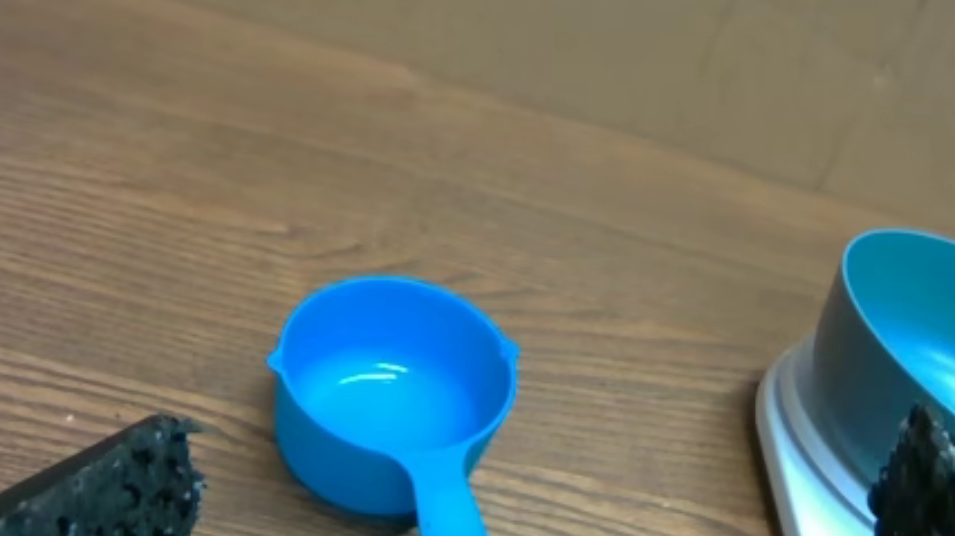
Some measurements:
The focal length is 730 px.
Measuring sideways from the scale @ column 817, row 490, which edge of the frame, right or left, could a ruler reach only in the longest distance?
Answer:
Left
Is the right half of the image free of the scale @ column 817, row 490?
Answer:
No
